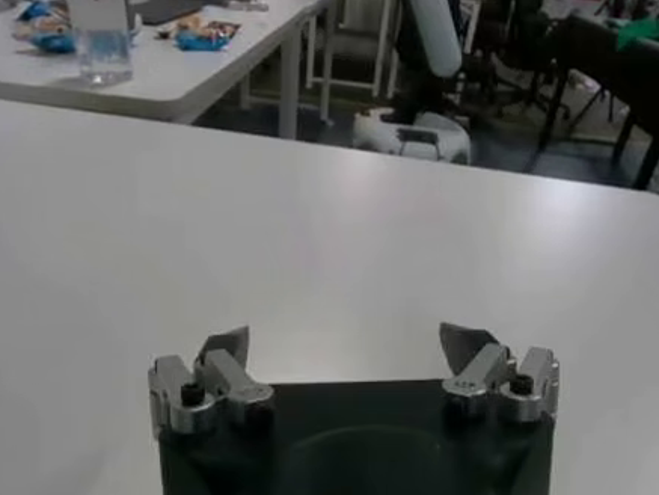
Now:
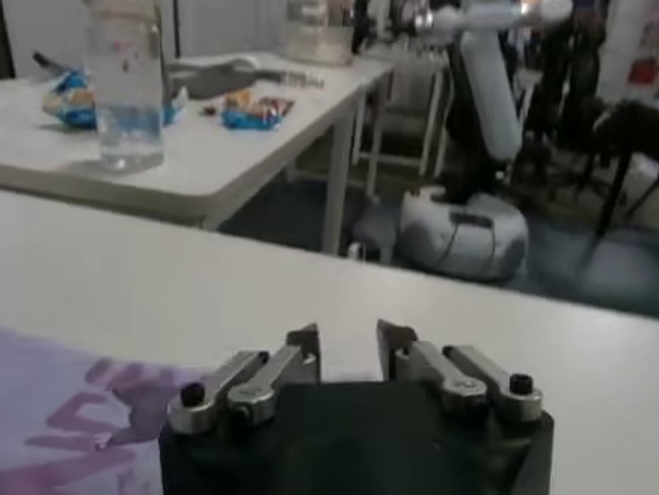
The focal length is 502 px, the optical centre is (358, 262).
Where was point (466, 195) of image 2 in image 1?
[413, 113]
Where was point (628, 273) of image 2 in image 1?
hidden
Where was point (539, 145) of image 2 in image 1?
[486, 64]
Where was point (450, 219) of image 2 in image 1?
[397, 136]
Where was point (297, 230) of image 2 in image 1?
hidden
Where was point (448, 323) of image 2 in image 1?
[348, 171]
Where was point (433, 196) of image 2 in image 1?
[382, 116]
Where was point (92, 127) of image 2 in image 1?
[67, 51]
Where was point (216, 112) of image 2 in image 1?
[169, 36]
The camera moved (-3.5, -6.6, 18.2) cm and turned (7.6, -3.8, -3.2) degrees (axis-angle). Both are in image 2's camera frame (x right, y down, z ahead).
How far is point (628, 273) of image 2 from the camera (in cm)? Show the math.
Match in image 1: hidden, so can't triangulate
Depth by eye ≈ 245.5 cm
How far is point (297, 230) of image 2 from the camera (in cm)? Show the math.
Match in image 1: hidden, so can't triangulate
Depth by eye ≈ 235.8 cm
